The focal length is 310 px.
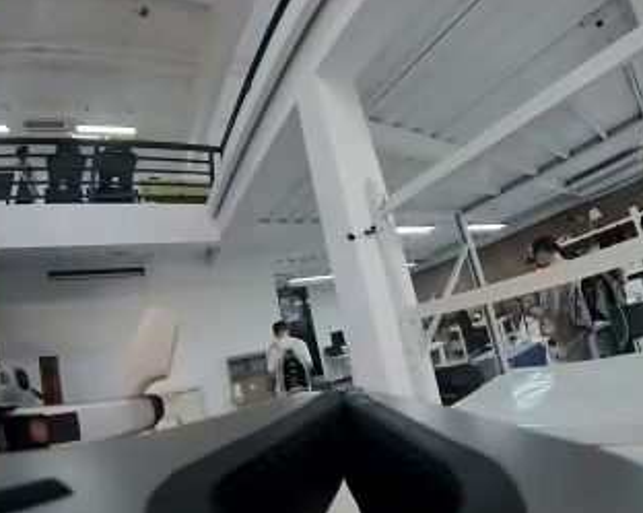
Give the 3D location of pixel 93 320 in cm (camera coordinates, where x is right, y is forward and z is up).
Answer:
(-303.4, 366.0, -87.2)

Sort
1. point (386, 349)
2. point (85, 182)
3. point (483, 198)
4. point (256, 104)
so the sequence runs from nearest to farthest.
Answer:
point (386, 349)
point (483, 198)
point (256, 104)
point (85, 182)

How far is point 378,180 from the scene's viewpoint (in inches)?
53.41

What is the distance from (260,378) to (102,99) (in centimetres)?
585.1

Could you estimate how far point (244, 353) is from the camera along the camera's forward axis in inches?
173.11

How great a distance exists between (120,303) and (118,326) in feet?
0.997

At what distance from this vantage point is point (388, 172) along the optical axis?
119.35 inches

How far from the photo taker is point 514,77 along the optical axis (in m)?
1.880

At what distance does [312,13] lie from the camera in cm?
130.6

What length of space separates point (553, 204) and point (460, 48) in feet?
12.931

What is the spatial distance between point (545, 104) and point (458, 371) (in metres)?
1.315

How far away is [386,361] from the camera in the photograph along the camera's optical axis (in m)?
1.111

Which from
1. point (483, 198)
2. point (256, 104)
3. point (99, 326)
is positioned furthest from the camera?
point (99, 326)

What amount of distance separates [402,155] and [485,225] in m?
2.824

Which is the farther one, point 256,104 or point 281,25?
point 256,104

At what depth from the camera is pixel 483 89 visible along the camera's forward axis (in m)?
2.012

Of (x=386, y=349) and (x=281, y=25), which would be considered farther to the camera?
(x=281, y=25)

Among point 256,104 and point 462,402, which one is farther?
point 256,104

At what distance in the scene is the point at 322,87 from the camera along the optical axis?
140.4 cm

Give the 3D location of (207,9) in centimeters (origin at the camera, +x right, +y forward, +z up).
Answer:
(-178.3, 377.7, 367.9)

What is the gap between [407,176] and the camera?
319.3 cm

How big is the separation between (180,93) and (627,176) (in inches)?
310.96

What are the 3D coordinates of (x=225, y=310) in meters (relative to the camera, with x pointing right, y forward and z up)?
(-1.396, 4.442, -0.784)
